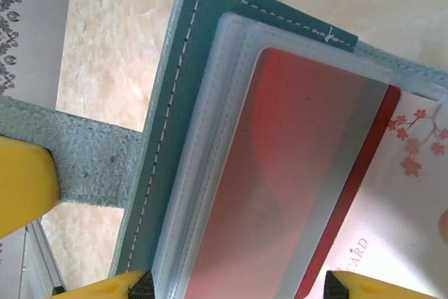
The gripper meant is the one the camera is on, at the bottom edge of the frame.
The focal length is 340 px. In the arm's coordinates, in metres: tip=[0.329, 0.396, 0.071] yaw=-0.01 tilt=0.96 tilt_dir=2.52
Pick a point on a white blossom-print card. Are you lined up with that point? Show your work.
White blossom-print card: at (428, 226)
Going straight down, the gripper lands at: (339, 258)
Error right in the picture ≈ 0.031 m
Error up in the picture ≈ 0.015 m
Picture right, in the arm's axes = (cos(yaw), sin(yaw)) = (cos(-0.01), sin(-0.01)) = (1.000, -0.010)
Picture up, in the arm's axes = (-sin(yaw), cos(yaw)) = (0.010, 1.000)
Move = error right × picture right + error up × picture up = 0.031 × (1.000, -0.010) + 0.015 × (0.010, 1.000) = (0.031, 0.015) m
Goal = tip + move = (0.329, 0.396) + (0.031, 0.015) = (0.360, 0.411) m
Distance to move = √(0.031² + 0.015²) = 0.034 m
Lined up (within 0.02 m)? 0.034 ≥ 0.02, so no
